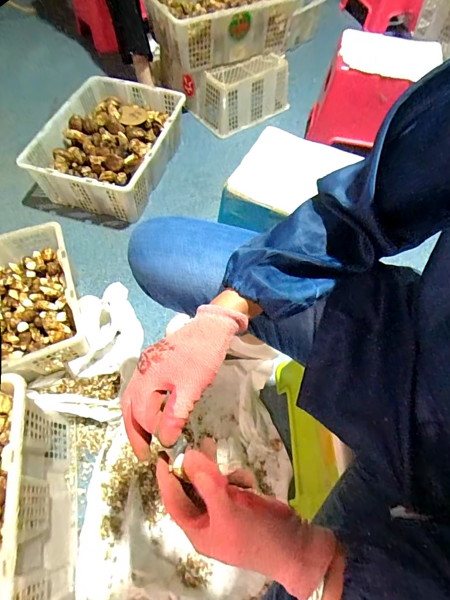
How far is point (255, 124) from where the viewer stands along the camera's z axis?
1.248 m

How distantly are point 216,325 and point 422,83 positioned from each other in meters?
0.273

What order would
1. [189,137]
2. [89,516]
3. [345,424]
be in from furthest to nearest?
1. [189,137]
2. [89,516]
3. [345,424]

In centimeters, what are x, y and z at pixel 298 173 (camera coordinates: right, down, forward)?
(17.3, -29.6, 78.8)

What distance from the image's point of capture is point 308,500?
630 millimetres

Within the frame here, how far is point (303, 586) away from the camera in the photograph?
25.3 centimetres

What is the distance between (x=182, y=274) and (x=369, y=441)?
11.12 inches

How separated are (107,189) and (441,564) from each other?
0.955 meters

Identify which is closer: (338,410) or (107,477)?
(338,410)

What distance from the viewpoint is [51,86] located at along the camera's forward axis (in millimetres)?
1333

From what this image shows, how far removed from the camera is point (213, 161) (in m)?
1.170

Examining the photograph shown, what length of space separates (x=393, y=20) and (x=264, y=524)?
6.555ft

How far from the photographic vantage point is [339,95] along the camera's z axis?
100.8cm

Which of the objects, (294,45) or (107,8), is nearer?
(107,8)

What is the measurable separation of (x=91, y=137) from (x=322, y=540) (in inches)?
46.05

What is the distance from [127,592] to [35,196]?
104.8 centimetres

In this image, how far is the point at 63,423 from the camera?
0.721 metres

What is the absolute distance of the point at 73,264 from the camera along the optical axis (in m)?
0.923

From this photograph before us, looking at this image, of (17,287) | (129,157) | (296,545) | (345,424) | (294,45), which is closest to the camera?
(296,545)

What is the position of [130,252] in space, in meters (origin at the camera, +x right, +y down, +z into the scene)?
(-0.121, -0.061, 0.432)

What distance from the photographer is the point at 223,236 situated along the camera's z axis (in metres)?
0.420

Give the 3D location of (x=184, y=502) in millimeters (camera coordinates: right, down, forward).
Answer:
(-37, 188, 312)

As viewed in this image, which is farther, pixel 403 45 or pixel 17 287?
pixel 403 45
